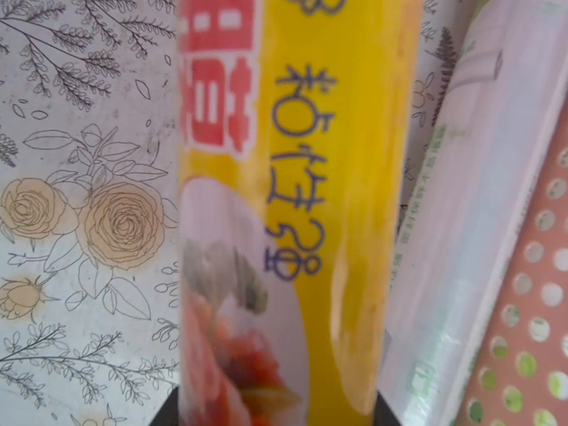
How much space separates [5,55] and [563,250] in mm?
240

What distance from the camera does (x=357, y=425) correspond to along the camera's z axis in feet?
0.216

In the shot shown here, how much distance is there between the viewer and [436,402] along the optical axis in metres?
0.152

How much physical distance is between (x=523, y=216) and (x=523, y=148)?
0.031 metres

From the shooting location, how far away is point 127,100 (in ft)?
0.531

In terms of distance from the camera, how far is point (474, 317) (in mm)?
150

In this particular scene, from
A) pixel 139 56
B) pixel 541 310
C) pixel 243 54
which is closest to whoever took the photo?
pixel 243 54

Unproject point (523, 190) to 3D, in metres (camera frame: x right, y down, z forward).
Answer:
(0.098, -0.009, 0.149)

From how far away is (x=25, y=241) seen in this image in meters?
0.162

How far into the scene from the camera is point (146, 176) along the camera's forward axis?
167mm

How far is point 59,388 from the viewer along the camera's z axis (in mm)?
171

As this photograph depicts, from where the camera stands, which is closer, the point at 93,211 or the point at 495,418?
the point at 495,418

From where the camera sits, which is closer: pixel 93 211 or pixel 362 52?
pixel 362 52

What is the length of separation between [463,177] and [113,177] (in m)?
0.154

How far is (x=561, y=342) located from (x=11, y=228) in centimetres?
22.3

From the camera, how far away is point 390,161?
57mm

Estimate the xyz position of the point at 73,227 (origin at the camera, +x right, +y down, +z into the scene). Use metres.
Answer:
(-0.096, 0.006, 0.165)

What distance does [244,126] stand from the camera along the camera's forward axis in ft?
0.169

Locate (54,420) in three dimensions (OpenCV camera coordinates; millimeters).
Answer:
(-107, 90, 173)

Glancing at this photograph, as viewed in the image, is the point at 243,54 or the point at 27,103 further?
the point at 27,103

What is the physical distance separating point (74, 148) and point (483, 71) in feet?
0.595

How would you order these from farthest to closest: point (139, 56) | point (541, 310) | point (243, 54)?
1. point (139, 56)
2. point (541, 310)
3. point (243, 54)

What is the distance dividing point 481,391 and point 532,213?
0.240 ft
